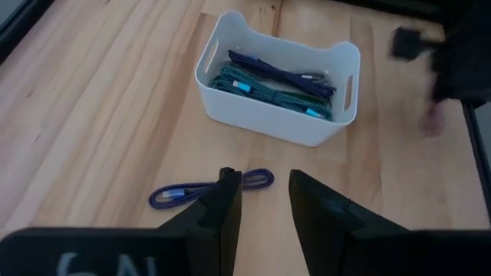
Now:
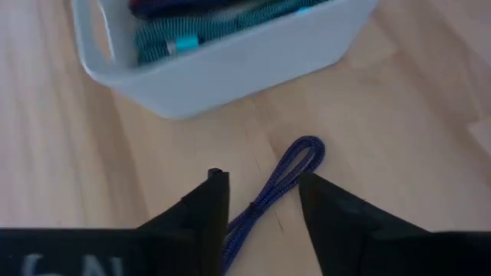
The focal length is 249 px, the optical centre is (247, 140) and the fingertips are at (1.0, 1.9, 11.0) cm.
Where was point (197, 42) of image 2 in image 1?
[249, 91]
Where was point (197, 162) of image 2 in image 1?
[206, 150]
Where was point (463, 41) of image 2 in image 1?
[381, 182]
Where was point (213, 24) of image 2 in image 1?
[262, 87]
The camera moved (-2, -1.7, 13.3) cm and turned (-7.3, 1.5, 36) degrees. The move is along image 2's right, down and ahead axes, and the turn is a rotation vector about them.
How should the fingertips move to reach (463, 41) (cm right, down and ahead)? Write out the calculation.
Same point in image 1: (381, 182)
Lens distortion: small
With the camera's turn undone = (381, 182) rotated by (7.3, -1.5, -36) degrees = (364, 68)
Disparity in x = 364 - 463 = -99 px
Pixels from centre = 364 - 247 = 117 px
Depth = (focal length × move right - pixels from centre × move ahead) / disparity = (249 × (-2) - 117 × 13.3) / (-99) = (-498 - 1556.1) / (-99) = -2054.1 / (-99) = 20.7 cm
Right of the camera ≈ 18.2 cm
Down from the camera ≈ -8.4 cm
Offset = (right, down, depth) - fingertips = (18.2, -8.4, 20.7) - (1.0, 1.9, 11.0) = (17.2, -10.3, 9.7) cm
Between the fingers? no
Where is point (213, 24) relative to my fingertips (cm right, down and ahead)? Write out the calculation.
Same point in image 1: (262, 87)
Lens distortion: small
With the camera's turn undone = (262, 87) rotated by (7.3, -1.5, -36) degrees = (211, 58)
Disparity in y = 58 - 24 = 34 px
Pixels from centre = 58 - 140 = -82 px
Depth = (focal length × move down - pixels from centre × move ahead) / disparity = (249 × (-1.7) - (-82) × 13.3) / 34 = (-423.3 - (-1090.6)) / 34 = 667.3 / 34 = 19.6 cm
Right of the camera = (x - centre x) × depth / focal length = (213 - 247) × 19.6 / 249 = -2.7 cm
Down from the camera = (y - centre y) × depth / focal length = (24 - 140) × 19.6 / 249 = -9.1 cm
Offset = (right, down, depth) - fingertips = (-2.7, -9.1, 19.6) - (1.0, 1.9, 11.0) = (-3.7, -11.0, 8.6) cm
Between the fingers? no
